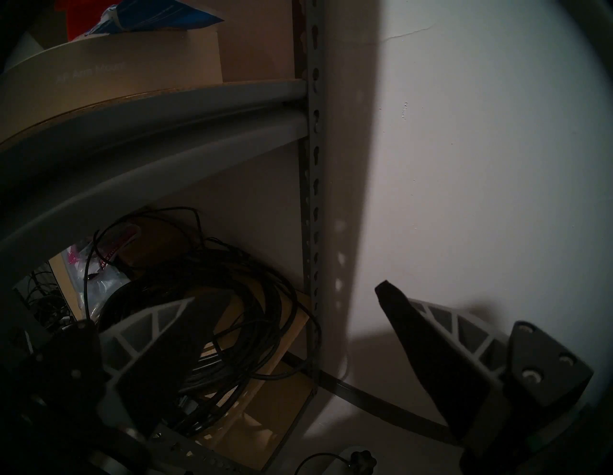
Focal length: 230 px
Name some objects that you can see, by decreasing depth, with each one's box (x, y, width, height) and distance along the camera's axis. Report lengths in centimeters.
- clear plastic bag: [62, 223, 78, 98], 43.7 cm
- coiled black cable: [85, 207, 236, 229], 40.5 cm
- grey metal shelving unit: [0, 0, 324, 474], 10.4 cm

